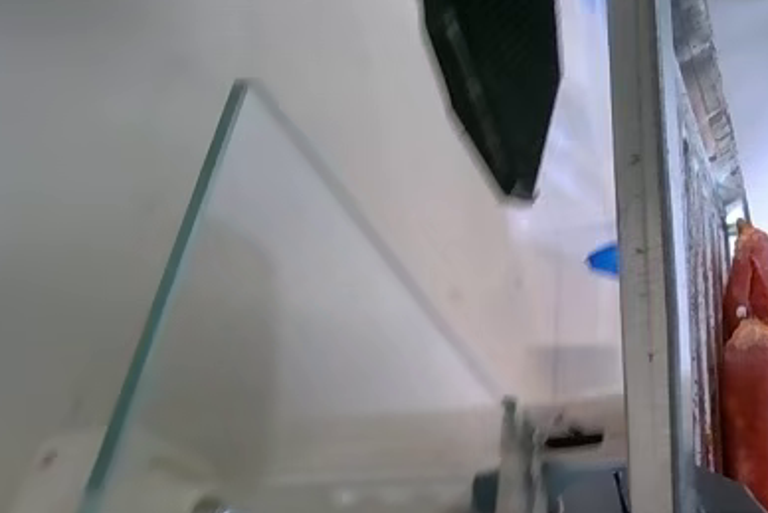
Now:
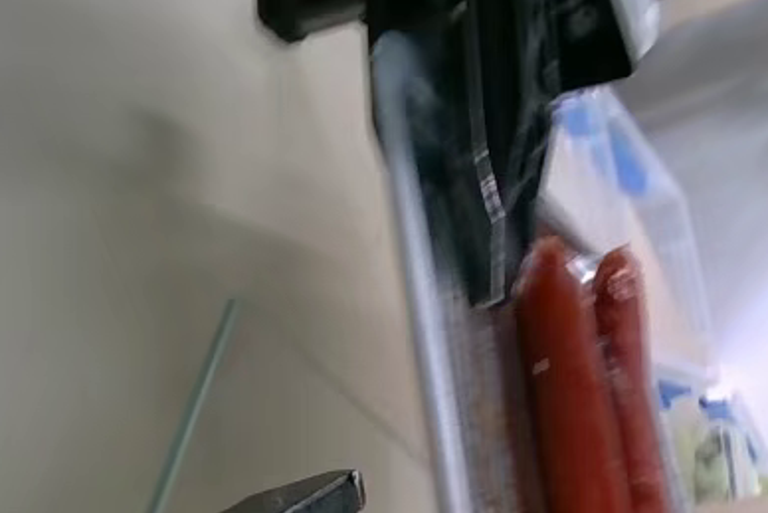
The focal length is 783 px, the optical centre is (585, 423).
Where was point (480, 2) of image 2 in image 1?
out of view
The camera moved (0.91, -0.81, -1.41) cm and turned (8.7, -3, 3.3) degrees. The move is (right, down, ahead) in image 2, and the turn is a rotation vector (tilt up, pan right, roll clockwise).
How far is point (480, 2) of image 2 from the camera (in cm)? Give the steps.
Same point in image 1: out of view, so can't triangulate
Depth ≈ 13.7 cm
